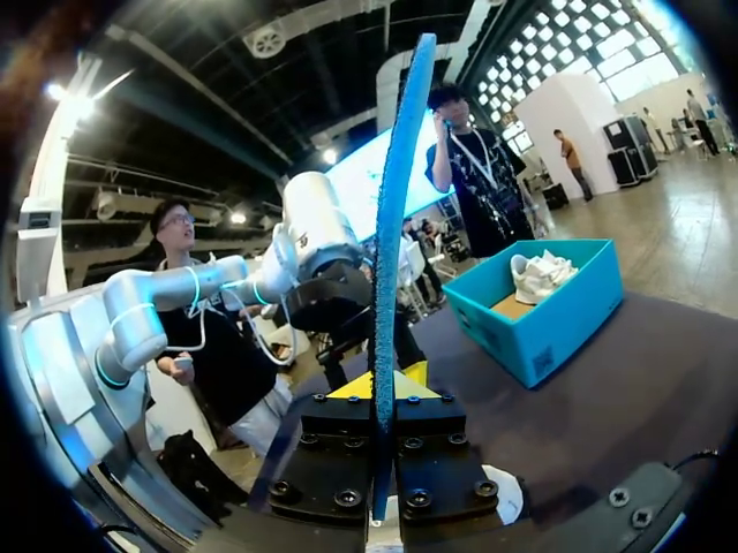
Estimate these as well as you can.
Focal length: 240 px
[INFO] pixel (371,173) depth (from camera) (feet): 5.5
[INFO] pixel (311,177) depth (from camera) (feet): 1.2
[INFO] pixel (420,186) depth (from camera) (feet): 5.2
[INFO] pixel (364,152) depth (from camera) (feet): 5.3
